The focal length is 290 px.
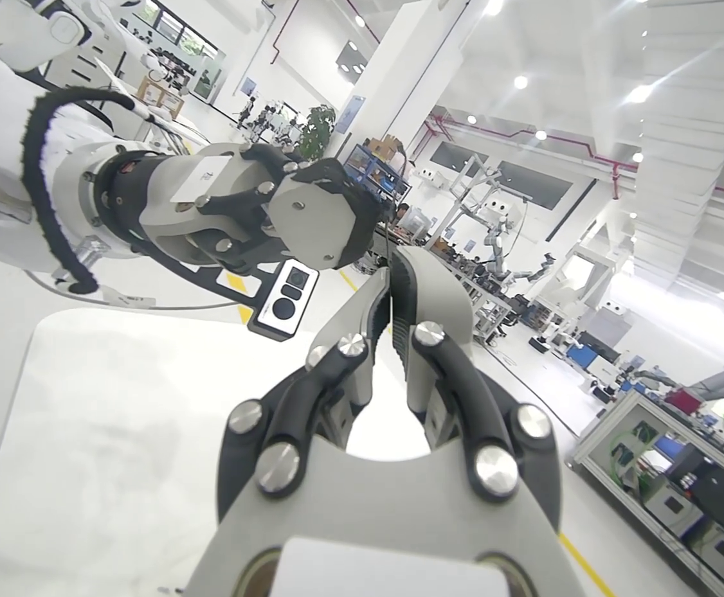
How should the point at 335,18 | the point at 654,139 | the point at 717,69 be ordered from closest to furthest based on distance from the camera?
1. the point at 717,69
2. the point at 654,139
3. the point at 335,18

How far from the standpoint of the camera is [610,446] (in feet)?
8.141

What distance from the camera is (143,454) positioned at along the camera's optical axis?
326mm

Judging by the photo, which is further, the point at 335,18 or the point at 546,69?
the point at 335,18

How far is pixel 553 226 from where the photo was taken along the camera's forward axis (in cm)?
580.7

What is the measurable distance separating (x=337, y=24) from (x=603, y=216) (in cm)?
750.0

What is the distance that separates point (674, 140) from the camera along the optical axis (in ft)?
11.861

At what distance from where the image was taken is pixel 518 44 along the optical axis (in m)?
4.472

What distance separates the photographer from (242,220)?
14.9cm

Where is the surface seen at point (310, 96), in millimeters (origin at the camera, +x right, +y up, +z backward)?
(-1251, 4950, -6575)

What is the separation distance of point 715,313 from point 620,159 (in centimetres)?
347.2

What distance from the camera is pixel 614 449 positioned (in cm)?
246.4

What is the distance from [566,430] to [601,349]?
3643 millimetres

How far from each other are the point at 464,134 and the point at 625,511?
23.794 ft

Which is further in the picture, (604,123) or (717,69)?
(604,123)

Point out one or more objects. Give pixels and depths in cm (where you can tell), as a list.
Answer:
- bare tabletop [114,430]: 32.9 cm
- tie [390,246]

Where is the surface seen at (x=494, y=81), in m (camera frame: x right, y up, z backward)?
(2.828, 4.644, -5.353)

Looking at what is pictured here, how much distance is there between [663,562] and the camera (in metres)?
2.071
